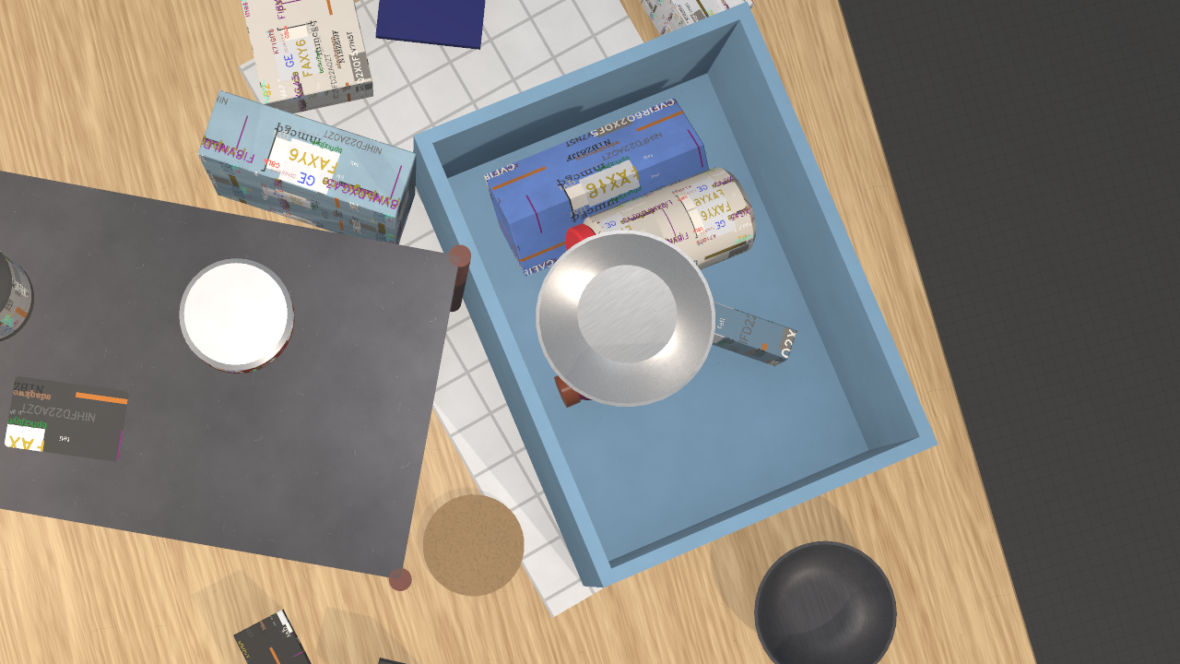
what is distance of the card near <66, 419> to the camera
I need it in m. Leave out the unit.
Answer:
1.81
I want to know how far pixel <375, 566> is from the camera. I need it in m. Leave out the unit.
Answer:
1.82
What is the depth value of the box near <308, 170>? I need it in m. Leave out the unit.
Answer:
1.96
depth of the plate near <625, 318>
I need it in m. Leave out the unit.
Answer:
2.04
